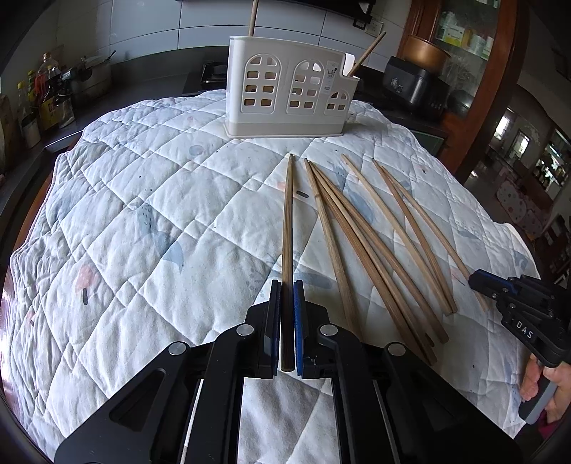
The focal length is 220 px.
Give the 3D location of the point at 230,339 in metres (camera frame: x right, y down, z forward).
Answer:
(-0.020, 0.038, 0.069)

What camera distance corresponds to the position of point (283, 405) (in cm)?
10.0

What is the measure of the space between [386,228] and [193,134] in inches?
11.27

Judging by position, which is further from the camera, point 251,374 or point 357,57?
point 357,57

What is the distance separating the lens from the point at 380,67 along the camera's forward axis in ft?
3.194

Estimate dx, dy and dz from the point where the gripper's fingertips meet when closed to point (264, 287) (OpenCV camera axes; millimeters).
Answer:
(-16, 5, 21)

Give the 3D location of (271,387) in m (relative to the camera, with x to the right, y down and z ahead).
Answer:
(-0.010, 0.093, 0.108)

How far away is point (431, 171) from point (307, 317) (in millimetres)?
395

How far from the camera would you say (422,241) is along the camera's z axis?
0.209m

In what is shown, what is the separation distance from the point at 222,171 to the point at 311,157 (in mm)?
119

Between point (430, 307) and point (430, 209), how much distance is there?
0.519ft

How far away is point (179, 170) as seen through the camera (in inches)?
8.73

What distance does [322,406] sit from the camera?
0.103 meters

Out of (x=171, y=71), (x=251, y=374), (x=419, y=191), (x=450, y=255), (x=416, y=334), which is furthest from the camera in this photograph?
(x=171, y=71)

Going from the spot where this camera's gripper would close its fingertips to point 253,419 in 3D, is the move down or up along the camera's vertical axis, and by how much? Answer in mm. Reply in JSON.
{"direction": "down", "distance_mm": 74}

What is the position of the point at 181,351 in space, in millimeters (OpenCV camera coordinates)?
(-37, 41, 61)

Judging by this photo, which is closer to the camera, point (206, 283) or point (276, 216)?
point (206, 283)

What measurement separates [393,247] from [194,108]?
1.346 feet

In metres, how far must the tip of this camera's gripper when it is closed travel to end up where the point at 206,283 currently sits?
0.059

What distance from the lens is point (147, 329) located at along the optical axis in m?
0.114

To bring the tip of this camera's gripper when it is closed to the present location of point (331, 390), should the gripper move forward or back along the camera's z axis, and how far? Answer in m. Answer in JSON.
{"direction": "back", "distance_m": 0.020}

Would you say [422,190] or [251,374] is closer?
[251,374]

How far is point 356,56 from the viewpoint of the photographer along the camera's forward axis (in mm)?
892

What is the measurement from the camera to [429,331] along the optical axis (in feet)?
0.471

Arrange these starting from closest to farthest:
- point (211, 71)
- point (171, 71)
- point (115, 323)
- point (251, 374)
1. point (251, 374)
2. point (115, 323)
3. point (211, 71)
4. point (171, 71)

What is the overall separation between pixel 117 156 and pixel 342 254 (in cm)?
31.6

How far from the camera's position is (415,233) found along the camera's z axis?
0.719ft
